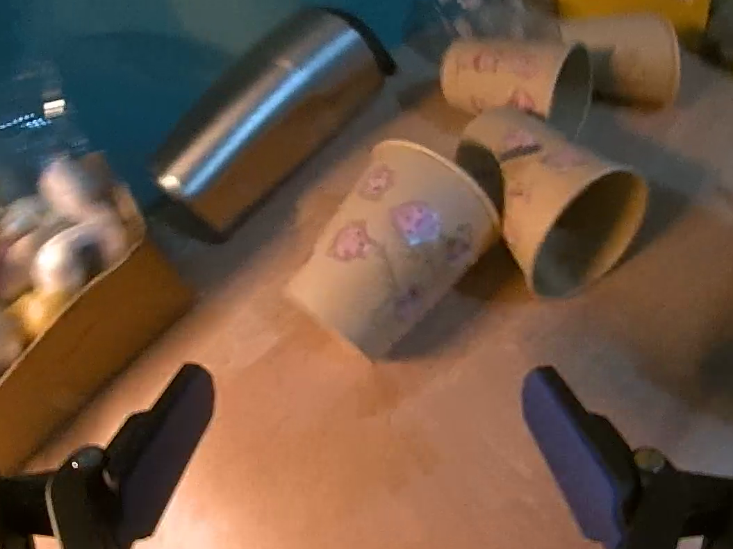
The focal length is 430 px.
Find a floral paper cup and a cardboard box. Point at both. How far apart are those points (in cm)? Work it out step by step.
Floral paper cup: at (415, 221), depth ~ 16.7 cm
Cardboard box: at (133, 302), depth ~ 20.7 cm
Offset across the image ~ 15.0 cm
Depth offset = 20.7 - 16.7 = 4.0 cm
Straight-line distance = sqrt(offset across the image**2 + depth offset**2) = sqrt(15.0**2 + 4.0**2) = 15.5 cm
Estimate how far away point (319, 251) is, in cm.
17.7
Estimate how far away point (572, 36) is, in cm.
23.2
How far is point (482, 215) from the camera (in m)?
0.173
